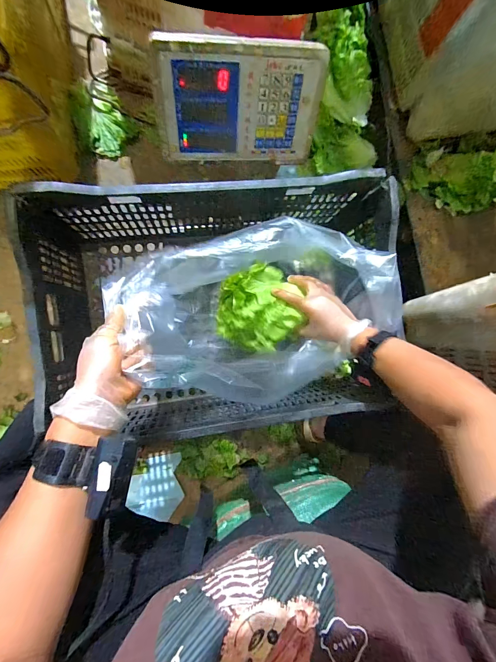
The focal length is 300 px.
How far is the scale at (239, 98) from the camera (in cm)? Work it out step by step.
Edge pixels: (153, 93), (323, 93)
Real size: about 25.5 cm
Size in the image = 323 - 153 = 170 px
Distance from the camera = focal length * real size / size in the image = 300 * 25.5 / 170 = 45.0 cm
